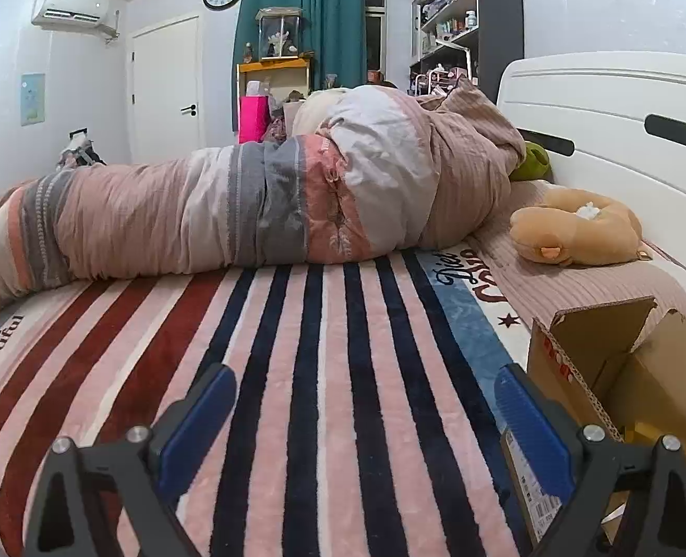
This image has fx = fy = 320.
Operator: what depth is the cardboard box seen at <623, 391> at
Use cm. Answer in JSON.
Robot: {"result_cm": 22.6}
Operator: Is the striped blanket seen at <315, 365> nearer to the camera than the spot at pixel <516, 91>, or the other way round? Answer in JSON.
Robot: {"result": "striped blanket seen at <315, 365>"}
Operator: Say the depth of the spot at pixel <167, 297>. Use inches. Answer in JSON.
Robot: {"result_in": 21.9}
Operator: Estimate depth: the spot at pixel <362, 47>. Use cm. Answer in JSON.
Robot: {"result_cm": 227.2}
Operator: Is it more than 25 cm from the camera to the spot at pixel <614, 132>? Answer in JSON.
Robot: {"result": true}
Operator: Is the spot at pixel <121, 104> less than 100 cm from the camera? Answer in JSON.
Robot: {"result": false}
